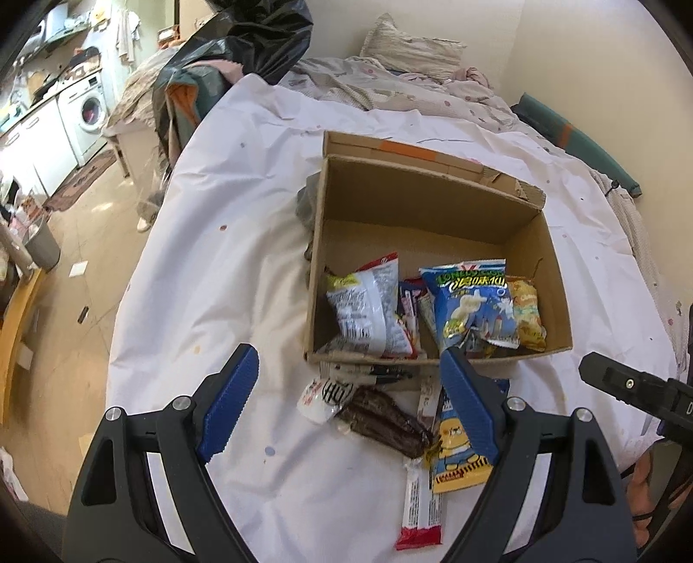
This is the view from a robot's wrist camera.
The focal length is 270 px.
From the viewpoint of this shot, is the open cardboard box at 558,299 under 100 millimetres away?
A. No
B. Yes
A
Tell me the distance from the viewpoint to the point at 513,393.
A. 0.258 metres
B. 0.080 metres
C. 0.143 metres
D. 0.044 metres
A
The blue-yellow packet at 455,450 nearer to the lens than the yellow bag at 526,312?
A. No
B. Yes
B
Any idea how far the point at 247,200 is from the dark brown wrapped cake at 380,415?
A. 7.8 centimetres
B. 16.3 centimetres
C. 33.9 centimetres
C
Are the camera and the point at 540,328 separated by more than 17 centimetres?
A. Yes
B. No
A
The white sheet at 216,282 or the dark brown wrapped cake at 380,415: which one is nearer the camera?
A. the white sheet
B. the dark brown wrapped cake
B
